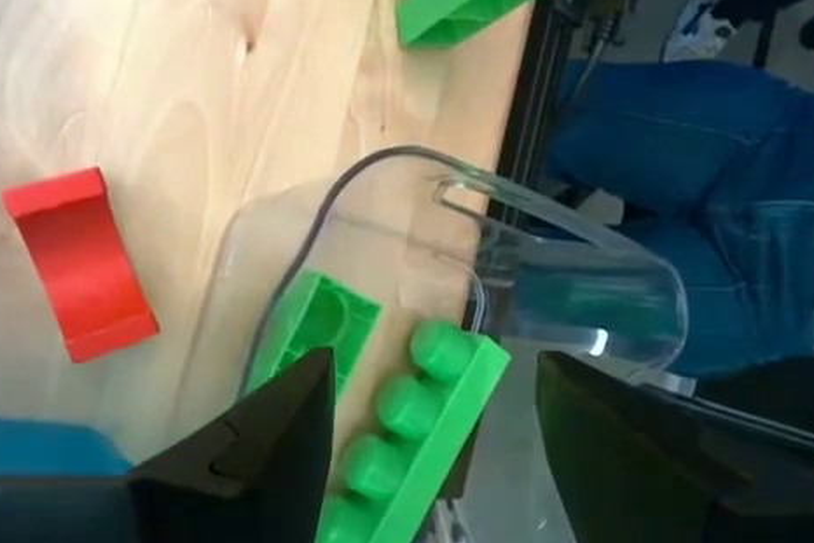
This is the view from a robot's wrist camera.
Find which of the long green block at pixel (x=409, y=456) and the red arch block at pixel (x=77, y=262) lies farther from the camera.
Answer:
the long green block
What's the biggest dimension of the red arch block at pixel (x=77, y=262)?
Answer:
6 cm
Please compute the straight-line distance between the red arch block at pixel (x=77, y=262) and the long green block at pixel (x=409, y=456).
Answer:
16 cm
